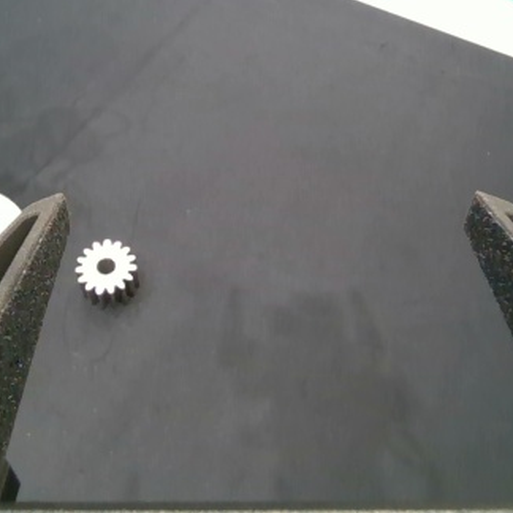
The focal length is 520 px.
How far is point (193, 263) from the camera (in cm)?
47.2
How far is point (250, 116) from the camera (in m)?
0.568
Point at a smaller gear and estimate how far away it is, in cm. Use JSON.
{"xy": [110, 279], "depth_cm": 43.0}
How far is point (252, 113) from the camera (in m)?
0.571
